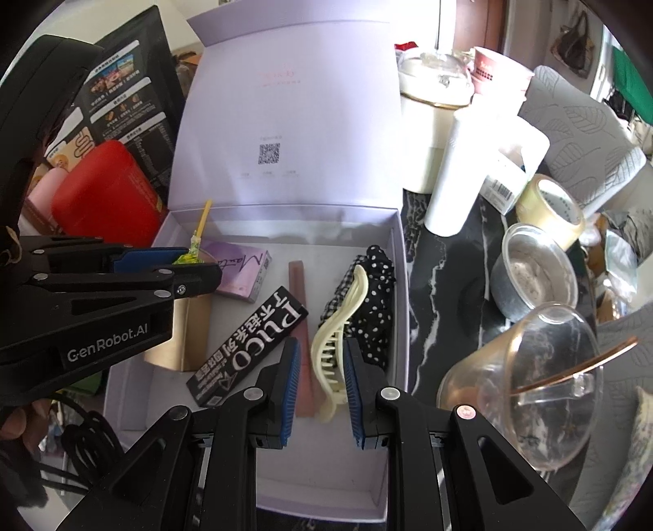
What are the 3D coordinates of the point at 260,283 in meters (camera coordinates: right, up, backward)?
(-0.055, -0.004, -0.227)

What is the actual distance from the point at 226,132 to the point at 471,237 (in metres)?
0.278

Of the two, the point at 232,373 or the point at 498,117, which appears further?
the point at 498,117

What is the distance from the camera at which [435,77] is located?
14.8 centimetres

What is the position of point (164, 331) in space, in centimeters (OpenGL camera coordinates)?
(-5.7, -1.9, -7.7)

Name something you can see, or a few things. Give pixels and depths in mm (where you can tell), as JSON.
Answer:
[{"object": "clear glass jug", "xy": [526, 387]}, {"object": "foil cup", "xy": [530, 273], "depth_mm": 203}, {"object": "tape roll", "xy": [550, 209]}]

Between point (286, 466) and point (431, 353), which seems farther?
point (431, 353)

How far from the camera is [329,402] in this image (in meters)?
0.158

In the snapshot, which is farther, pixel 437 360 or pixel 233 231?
pixel 233 231

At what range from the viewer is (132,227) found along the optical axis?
0.185m

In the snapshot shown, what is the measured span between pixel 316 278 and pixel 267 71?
21.6 centimetres

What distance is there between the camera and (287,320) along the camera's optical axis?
0.592 feet

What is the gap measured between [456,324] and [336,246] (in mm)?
135

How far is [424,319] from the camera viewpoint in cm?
20.6

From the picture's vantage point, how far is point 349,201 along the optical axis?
0.630 ft

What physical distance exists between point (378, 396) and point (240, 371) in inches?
5.11

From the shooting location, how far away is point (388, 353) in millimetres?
168

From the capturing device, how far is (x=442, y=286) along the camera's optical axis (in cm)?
21.9
